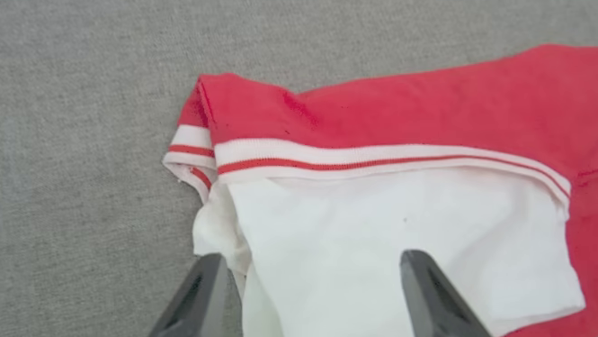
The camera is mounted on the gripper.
<question>Compute the depth of the spot at pixel (482, 103) in camera coordinates. Round it. Reply in plain English.</question>
<answer>Roughly 23 centimeters.</answer>
<question>Compute the depth of the white sleeve at (373, 246) in camera coordinates. Round it. Reply in plain English.</question>
<answer>Roughly 19 centimeters.</answer>
<question>Compute the depth of the spot at pixel (314, 248) in camera coordinates. Round it. Reply in plain English.</question>
<answer>Roughly 18 centimeters.</answer>
